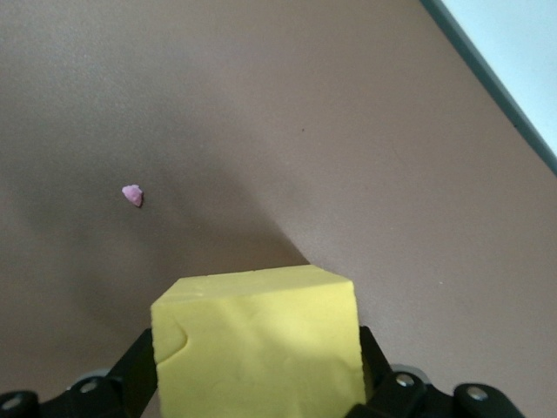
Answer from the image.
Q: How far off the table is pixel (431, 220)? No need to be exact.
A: 0 centimeters
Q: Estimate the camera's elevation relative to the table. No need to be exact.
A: 16 centimeters
